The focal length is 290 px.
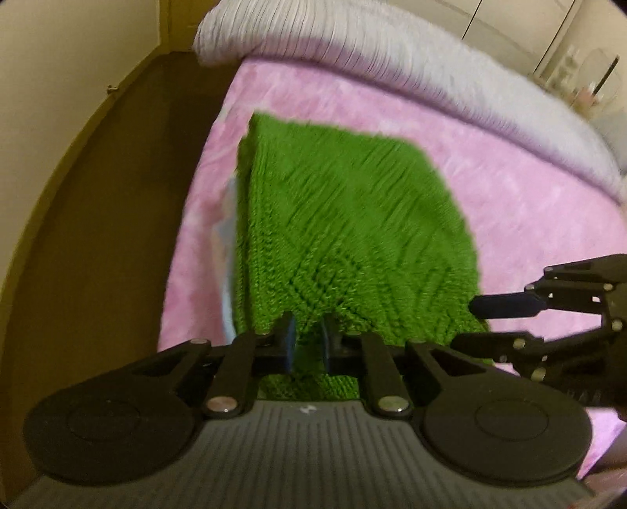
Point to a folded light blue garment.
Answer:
(227,251)

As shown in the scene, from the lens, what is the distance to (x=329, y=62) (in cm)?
55.2

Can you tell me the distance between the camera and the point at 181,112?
1112 mm

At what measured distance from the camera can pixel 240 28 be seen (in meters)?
0.470

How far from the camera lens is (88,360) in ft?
1.993

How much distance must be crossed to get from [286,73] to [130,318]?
29.21 inches

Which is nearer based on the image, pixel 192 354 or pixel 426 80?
pixel 192 354

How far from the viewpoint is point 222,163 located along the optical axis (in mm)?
349

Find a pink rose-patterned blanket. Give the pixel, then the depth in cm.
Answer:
(529, 219), 49.3 cm

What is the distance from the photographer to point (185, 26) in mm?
1164

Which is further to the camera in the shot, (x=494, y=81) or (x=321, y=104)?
(x=494, y=81)

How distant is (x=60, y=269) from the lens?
2.277 ft

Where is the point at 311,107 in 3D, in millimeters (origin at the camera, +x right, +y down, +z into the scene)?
(6, -245, 457)

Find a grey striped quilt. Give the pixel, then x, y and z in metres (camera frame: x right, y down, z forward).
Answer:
[392, 59], at (0.192, -0.435, 0.543)

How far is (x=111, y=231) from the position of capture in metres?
0.803

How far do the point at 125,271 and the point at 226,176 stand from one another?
637mm

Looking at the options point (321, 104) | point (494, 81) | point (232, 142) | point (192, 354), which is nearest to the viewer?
point (192, 354)

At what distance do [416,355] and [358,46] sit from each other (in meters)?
0.642

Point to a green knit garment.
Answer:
(345,219)

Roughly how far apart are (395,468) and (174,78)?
1.690 metres

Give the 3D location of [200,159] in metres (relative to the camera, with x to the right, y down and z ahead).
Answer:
(-0.140, -0.118, 0.350)
